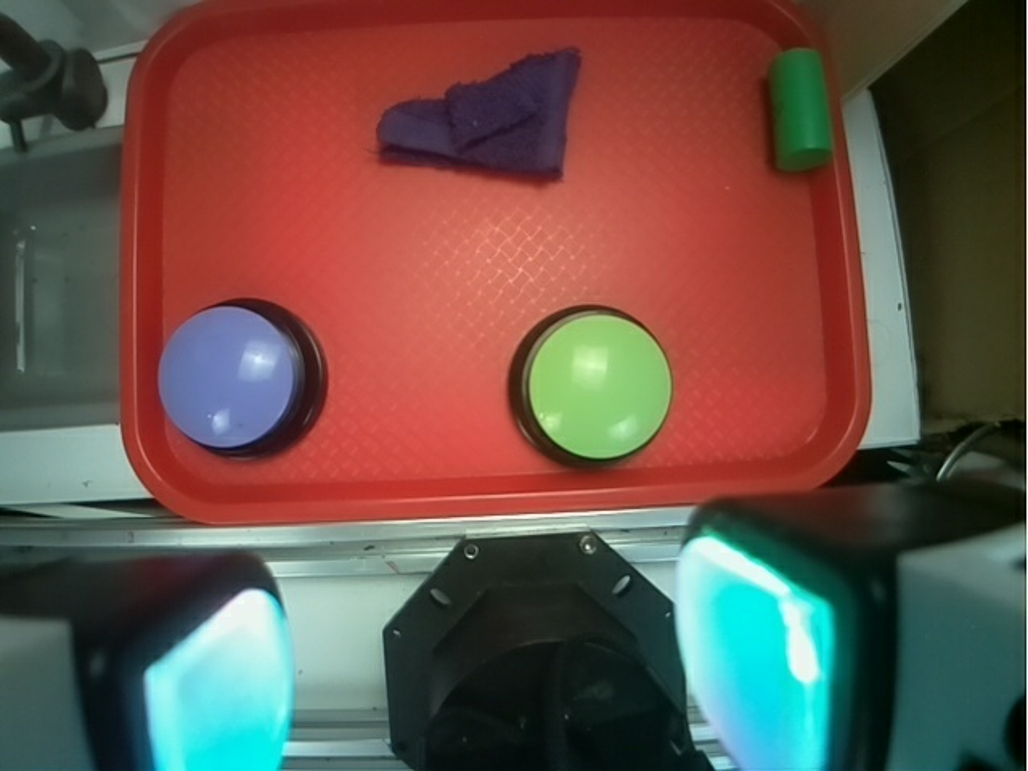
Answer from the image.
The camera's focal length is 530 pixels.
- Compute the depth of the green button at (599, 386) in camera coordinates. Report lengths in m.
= 0.264
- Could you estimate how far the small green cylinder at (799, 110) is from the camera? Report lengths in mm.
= 283
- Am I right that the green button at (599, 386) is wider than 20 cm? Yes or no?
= no
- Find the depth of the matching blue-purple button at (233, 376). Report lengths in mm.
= 262
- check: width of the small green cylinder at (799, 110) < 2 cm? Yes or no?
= no
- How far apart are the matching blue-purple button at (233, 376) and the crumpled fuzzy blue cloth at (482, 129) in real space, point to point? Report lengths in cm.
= 18.4
